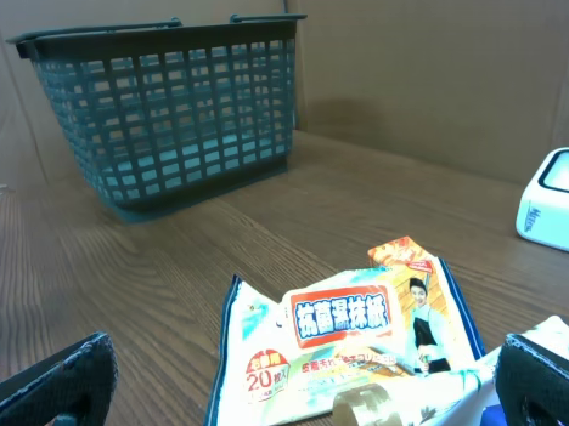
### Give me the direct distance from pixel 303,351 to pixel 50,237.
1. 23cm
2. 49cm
2

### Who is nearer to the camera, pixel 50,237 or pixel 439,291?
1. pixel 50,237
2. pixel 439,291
2

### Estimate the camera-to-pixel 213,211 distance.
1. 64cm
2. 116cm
1

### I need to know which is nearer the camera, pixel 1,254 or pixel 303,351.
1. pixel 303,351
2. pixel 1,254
1

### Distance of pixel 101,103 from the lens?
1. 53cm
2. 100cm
1

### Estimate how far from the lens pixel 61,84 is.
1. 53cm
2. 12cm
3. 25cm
1

